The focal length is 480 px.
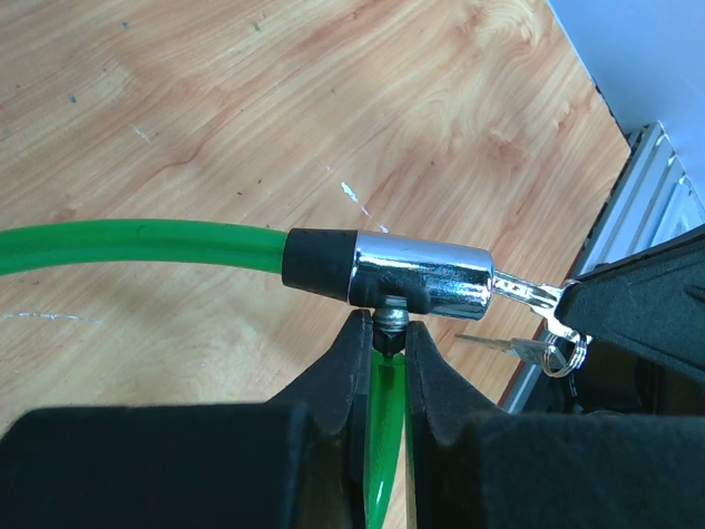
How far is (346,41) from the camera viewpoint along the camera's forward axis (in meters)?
0.30

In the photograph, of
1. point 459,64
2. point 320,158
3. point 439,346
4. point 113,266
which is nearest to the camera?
point 113,266

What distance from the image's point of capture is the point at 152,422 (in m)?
0.04

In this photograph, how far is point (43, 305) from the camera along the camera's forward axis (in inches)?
8.14

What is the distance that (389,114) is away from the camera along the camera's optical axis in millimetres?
310

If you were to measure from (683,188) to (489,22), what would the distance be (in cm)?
31.5

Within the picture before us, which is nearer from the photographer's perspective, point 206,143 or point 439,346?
point 206,143

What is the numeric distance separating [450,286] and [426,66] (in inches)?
9.89

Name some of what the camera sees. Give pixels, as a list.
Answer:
- ringed spare key [519, 350]
- glossy green cable [124, 242]

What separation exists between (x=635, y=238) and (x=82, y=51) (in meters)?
0.46

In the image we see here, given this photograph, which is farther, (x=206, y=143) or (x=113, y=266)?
(x=206, y=143)

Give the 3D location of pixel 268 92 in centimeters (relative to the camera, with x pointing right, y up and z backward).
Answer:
(-4.5, 9.4, -26.9)

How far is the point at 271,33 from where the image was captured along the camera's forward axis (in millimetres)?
274

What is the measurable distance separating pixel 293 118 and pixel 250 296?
0.10 metres

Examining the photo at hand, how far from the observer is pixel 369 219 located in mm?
293

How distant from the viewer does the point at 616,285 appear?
133 millimetres

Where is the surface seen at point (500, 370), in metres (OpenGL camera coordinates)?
(0.106, -0.076, -0.335)

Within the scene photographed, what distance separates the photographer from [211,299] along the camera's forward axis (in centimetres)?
24.1
